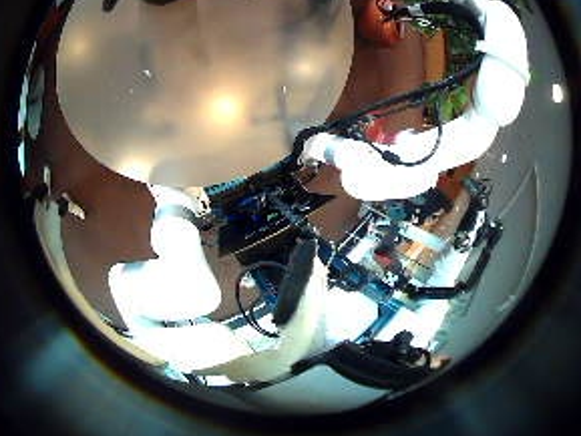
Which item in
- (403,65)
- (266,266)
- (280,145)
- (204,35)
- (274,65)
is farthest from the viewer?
(403,65)

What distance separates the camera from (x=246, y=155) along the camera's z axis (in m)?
0.329

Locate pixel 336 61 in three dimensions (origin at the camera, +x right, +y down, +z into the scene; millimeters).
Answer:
(147, -445, 271)

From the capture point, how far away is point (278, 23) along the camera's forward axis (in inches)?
5.43

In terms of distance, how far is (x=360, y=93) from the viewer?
4.344 ft

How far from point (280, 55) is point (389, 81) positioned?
2.774 metres

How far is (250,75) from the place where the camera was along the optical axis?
20.8cm

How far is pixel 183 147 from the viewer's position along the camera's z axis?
245mm

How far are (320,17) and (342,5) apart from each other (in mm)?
155

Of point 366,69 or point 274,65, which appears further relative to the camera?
point 366,69

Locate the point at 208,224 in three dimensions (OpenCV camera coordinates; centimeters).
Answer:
(-25.9, 3.9, 48.4)

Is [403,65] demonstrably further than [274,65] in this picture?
Yes

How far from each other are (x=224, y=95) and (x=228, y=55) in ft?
0.280

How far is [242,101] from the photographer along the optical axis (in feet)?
0.789

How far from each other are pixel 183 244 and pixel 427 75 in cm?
697.1

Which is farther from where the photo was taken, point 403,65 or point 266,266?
point 403,65

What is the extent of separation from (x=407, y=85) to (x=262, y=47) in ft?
13.276

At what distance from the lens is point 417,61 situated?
5.730ft

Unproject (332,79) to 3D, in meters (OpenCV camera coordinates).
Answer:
(0.132, -0.392, 0.307)

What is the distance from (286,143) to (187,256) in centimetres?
33.1

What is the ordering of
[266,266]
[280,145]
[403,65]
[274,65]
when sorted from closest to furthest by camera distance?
[274,65] → [280,145] → [266,266] → [403,65]

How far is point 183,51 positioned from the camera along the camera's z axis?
11.8 centimetres

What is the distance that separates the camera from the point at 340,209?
8.403ft
